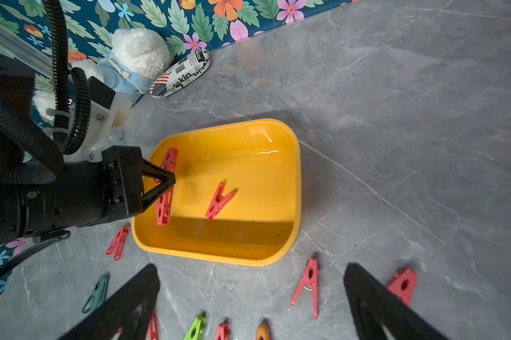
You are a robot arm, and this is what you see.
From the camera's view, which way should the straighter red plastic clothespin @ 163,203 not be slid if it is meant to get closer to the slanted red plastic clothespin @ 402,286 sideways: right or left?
left

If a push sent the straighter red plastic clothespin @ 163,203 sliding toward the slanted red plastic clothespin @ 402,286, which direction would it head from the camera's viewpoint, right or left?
right

